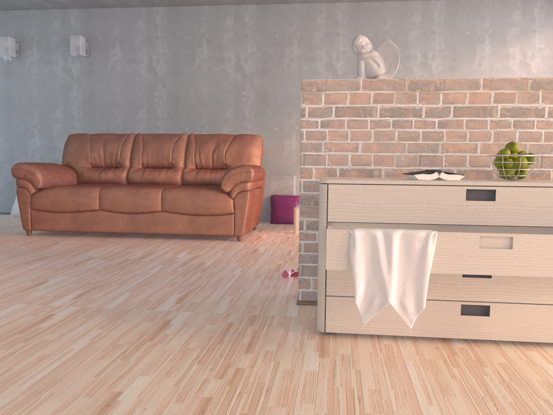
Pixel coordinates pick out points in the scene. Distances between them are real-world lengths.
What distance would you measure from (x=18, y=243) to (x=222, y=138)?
2.09m

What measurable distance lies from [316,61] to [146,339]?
15.2 feet

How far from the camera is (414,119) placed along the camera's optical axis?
2372 millimetres

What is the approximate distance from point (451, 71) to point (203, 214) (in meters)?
3.28

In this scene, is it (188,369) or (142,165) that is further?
(142,165)

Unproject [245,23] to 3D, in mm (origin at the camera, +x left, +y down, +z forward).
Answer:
(359, -2111, 6033)

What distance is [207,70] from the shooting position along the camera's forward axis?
20.1 feet

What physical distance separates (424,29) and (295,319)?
4.59 metres

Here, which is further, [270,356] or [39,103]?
[39,103]

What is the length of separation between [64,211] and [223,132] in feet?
7.17

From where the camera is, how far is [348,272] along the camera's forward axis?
200 centimetres

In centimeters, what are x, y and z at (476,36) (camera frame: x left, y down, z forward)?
(-219, -187, 576)

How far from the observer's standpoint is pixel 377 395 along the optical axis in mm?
1527

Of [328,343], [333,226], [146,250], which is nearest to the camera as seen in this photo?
[328,343]

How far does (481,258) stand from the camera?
1.74 meters

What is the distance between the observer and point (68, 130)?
638 cm

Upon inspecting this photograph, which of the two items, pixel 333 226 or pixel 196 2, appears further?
pixel 196 2

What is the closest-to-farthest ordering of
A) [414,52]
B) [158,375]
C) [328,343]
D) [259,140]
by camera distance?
[158,375] < [328,343] < [259,140] < [414,52]

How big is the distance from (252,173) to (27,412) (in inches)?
124

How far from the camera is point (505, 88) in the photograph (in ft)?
7.60

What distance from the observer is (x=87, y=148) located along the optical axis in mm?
5299

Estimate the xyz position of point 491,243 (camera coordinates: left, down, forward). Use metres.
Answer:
(-0.72, 0.12, 1.74)

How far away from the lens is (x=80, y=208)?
459 cm
